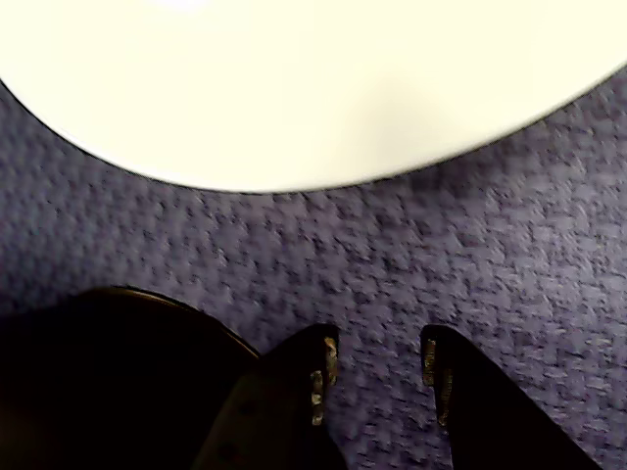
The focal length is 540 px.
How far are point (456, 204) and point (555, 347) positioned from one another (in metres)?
0.04

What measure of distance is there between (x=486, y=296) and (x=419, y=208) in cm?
2.6

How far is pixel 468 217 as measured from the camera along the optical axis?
118 mm

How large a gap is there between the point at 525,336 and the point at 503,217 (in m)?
0.03

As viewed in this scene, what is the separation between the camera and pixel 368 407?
0.14 metres

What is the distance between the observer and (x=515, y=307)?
0.387 feet

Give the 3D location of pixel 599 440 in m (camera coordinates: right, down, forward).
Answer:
(0.064, 0.054, 0.115)

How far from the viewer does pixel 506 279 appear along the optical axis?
117 mm

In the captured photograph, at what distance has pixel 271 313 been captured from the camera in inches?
5.70

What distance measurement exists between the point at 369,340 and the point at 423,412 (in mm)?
25

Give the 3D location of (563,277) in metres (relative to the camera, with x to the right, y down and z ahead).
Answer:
(0.047, 0.010, 0.111)

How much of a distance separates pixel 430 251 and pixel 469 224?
0.01 meters

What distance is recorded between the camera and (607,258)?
0.10 metres

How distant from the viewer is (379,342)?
0.446ft

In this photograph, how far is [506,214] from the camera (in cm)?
11.4

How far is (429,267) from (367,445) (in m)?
0.06

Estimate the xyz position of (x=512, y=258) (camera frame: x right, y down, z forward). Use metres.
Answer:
(0.036, 0.006, 0.115)

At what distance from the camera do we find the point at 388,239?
0.417 ft
